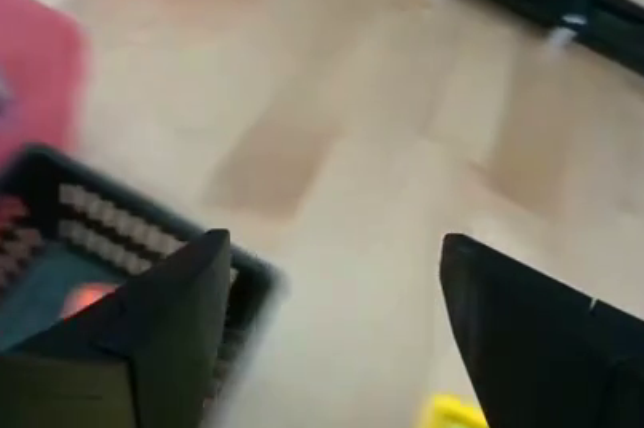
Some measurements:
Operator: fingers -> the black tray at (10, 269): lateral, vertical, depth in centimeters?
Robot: 12.5 cm left, 5.9 cm down, 8.9 cm forward
